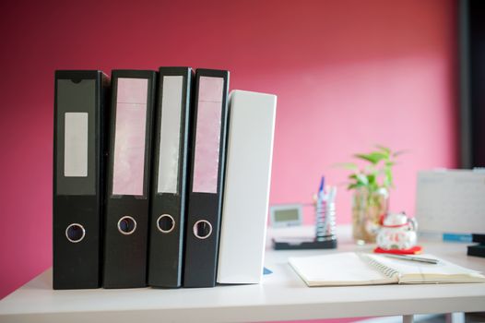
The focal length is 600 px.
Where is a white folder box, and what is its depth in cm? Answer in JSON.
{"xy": [246, 186], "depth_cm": 87.5}
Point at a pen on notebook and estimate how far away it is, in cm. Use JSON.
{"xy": [413, 258], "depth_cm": 99.8}
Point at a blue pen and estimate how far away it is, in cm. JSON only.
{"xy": [320, 209], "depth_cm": 123.4}
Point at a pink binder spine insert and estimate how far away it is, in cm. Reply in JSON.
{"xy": [130, 137], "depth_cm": 86.5}
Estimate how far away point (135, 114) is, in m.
0.87
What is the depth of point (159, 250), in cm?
85.8
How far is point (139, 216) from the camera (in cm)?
86.2
